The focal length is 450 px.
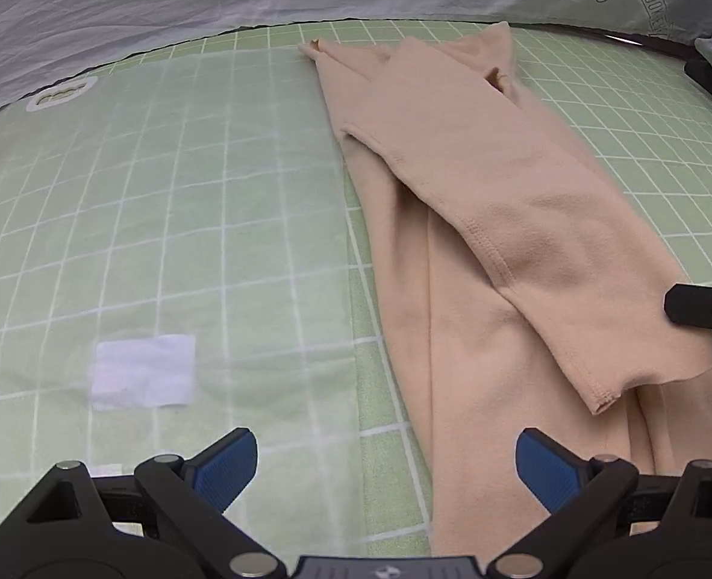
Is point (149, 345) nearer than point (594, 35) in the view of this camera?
Yes

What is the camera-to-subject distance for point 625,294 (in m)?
0.187

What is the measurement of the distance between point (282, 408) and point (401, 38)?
44.7 cm

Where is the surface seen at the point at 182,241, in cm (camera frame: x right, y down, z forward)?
(-10.7, -3.1, 26.3)

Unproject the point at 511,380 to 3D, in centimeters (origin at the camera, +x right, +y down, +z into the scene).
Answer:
(7.0, 4.0, 19.1)

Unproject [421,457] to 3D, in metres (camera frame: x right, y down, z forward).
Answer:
(0.029, 0.074, 0.188)

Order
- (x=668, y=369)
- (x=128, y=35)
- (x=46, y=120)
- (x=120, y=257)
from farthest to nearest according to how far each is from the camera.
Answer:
(x=128, y=35) → (x=46, y=120) → (x=120, y=257) → (x=668, y=369)

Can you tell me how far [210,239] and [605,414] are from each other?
0.778 ft

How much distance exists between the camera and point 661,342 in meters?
0.167

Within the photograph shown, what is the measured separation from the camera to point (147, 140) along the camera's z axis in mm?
333

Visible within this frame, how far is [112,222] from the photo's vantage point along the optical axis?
0.276 meters

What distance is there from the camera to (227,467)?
0.110m

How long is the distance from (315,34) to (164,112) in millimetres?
217

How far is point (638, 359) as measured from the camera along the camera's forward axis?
0.168 meters

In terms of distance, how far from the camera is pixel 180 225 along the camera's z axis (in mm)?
272

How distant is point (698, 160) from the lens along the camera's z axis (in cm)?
36.4

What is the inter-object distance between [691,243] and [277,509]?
344 millimetres

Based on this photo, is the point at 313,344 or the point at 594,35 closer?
the point at 313,344

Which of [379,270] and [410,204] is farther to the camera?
[410,204]

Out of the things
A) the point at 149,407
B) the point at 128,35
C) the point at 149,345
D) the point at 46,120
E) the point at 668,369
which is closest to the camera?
the point at 668,369

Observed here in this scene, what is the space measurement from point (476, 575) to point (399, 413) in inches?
5.81

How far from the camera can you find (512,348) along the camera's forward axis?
20.1 cm

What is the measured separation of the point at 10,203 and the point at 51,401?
21.3 cm
